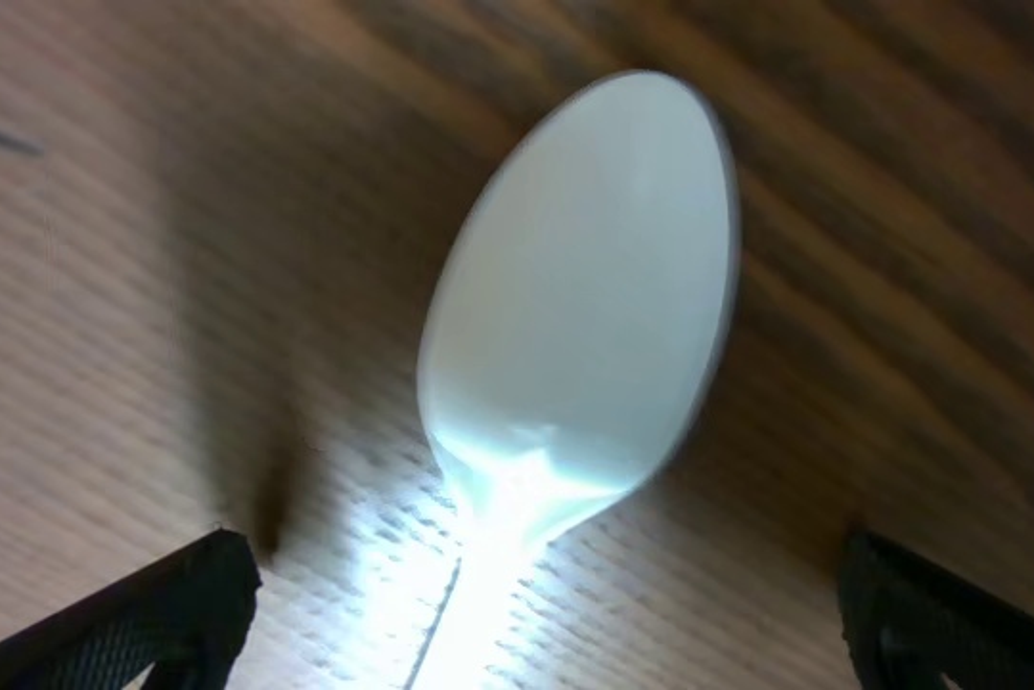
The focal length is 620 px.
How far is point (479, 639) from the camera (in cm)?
10.8
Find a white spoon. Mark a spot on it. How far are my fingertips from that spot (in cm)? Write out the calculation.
Where the fingertips would meet: at (531, 567), depth ≈ 9.5 cm
White spoon: at (579, 317), depth ≈ 9.0 cm
Ahead = object depth - fingertip depth = 9.0 - 9.5 = -0.5 cm
Right of the fingertips ≈ 0.7 cm
Down from the fingertips ≈ -3.8 cm
Total distance = sqrt(ahead^2 + right^2 + down^2) = sqrt((-0.5)^2 + 0.7^2 + (-3.8)^2) = 3.9 cm
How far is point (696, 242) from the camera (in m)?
0.086
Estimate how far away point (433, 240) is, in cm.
8.8
